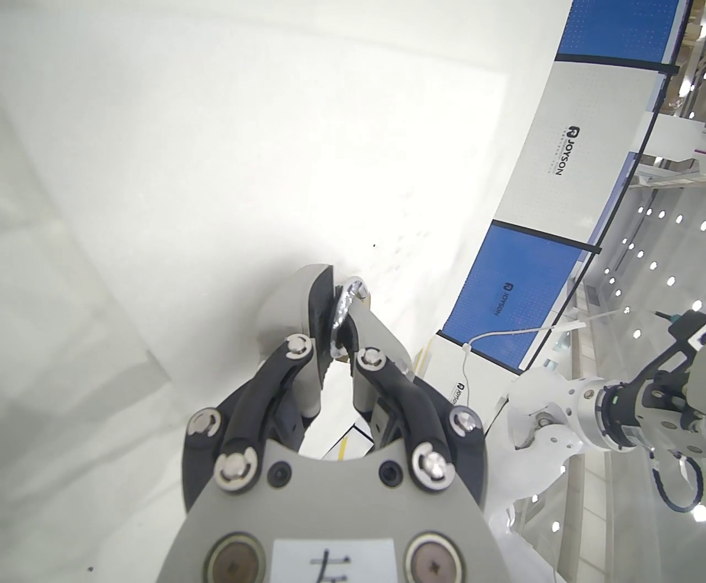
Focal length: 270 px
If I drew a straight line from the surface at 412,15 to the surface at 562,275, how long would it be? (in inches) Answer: 117.5 inches
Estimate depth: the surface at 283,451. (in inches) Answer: 2.5 inches
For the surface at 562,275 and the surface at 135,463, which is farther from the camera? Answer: The surface at 562,275
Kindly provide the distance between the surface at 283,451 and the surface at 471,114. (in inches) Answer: 9.5 inches
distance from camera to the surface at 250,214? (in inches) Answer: 3.5 inches
